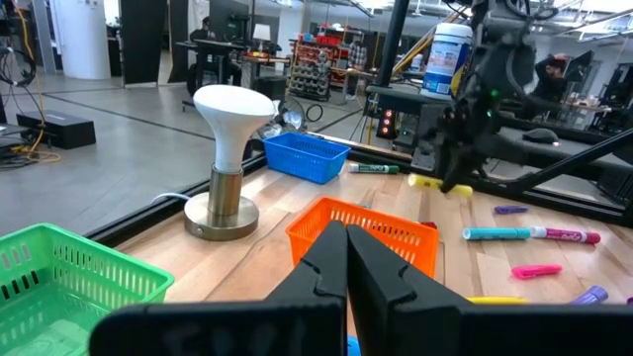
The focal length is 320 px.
Estimate the real-world distance between the surface at x=302, y=287 and the surface at x=195, y=261. Report lengths in meters. Leave out the unit.
0.256

Please give distance of the surface at x=113, y=256 from the surface at x=120, y=114. Report lengths in meters. Leave out the unit.
2.907

At what distance from the camera does the surface at x=120, y=114 appear (meters)? Leave out the unit.
2.644

Give the range difference of the surface at x=244, y=219 relative to the surface at x=302, y=287. Report lengths in meters. Leave out the unit.
0.292

Looking at this photo, what's the depth of the surface at x=298, y=75 (meters)? Leave out the unit.
3.426

Estimate the distance from the camera to the surface at x=202, y=228. Report lengths in meters. Leave out the unit.
0.332

Quick one: depth of the surface at x=113, y=256 (meters)? Leave out the unit.
0.235

